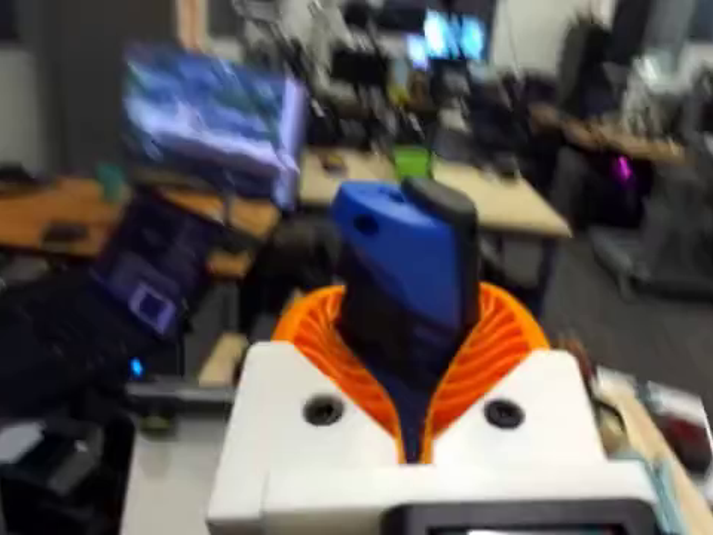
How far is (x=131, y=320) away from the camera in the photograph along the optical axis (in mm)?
1008

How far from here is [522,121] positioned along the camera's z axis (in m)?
5.619

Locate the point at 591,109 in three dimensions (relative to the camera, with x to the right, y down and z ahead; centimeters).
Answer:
(238.0, -160.2, 532.4)

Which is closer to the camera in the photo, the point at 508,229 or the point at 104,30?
the point at 508,229

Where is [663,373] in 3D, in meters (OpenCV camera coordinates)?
(1.538, 0.534, 2.632)

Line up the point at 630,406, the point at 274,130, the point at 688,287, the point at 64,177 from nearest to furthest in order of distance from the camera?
1. the point at 630,406
2. the point at 274,130
3. the point at 64,177
4. the point at 688,287

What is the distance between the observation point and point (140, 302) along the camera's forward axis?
101.2 centimetres

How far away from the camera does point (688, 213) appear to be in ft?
11.680

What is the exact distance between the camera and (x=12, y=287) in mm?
1084

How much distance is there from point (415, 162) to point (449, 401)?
2590 mm

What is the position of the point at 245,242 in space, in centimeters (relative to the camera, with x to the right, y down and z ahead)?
(-31.3, -7.0, 157.9)

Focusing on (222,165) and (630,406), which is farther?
(222,165)

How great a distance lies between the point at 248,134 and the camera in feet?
5.178

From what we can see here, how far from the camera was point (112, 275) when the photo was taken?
3.533ft

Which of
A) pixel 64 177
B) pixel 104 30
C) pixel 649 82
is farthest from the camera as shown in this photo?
pixel 649 82

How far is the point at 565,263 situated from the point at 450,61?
2.571 m

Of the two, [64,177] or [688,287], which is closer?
[64,177]

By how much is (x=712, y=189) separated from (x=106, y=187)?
362.1 centimetres

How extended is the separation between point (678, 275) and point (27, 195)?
362.6 centimetres

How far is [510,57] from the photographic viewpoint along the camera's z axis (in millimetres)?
5491

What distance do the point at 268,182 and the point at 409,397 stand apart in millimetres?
1479

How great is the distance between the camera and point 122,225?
1.123 m

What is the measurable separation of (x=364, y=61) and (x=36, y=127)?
2.867m
